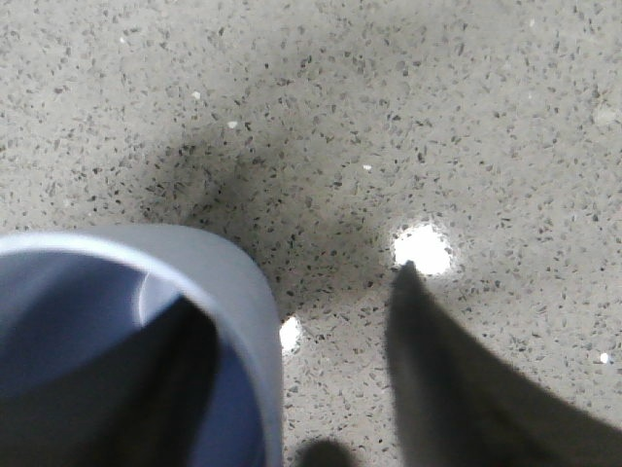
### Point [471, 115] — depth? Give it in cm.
approx. 18.1 centimetres

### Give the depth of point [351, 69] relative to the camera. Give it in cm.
approx. 18.2 centimetres

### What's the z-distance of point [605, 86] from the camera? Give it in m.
approx. 0.179 metres

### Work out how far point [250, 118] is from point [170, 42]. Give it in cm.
approx. 4.2 centimetres

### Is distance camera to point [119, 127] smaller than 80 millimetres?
no

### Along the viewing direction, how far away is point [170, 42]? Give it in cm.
approx. 18.4 centimetres

